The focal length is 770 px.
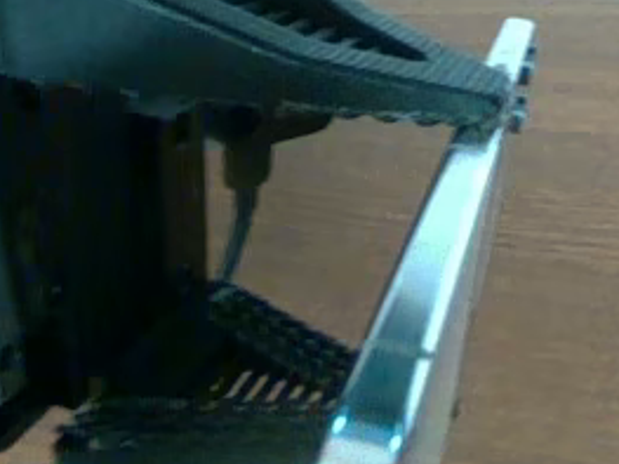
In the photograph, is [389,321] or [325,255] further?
[325,255]

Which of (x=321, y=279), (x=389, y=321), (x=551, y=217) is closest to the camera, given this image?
(x=389, y=321)

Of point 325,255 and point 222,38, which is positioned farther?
point 325,255

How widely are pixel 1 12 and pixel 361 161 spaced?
441mm

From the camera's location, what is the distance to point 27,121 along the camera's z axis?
0.438ft

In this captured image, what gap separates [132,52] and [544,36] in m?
0.508

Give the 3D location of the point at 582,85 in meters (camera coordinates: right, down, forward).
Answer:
(0.193, -0.104, 0.518)

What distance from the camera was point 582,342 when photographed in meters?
0.403

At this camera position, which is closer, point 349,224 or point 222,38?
point 222,38

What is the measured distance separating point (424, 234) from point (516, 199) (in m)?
0.400

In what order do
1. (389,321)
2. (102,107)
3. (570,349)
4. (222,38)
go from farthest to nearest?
(570,349)
(102,107)
(222,38)
(389,321)

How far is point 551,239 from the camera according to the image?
1.477 ft

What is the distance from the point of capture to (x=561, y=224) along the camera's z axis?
45.5 cm

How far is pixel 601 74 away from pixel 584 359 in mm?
227

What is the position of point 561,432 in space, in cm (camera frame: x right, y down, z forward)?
(13.0, 10.3, 37.8)

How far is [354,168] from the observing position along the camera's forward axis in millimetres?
543

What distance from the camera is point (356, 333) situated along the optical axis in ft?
1.501

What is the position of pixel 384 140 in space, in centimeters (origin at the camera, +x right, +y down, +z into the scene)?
(5.6, -6.6, 55.1)

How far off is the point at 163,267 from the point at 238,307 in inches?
0.82

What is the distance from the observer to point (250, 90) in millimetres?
118

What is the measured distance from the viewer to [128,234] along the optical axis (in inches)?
7.07

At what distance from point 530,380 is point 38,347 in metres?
0.299

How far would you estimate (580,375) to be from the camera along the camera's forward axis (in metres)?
0.393
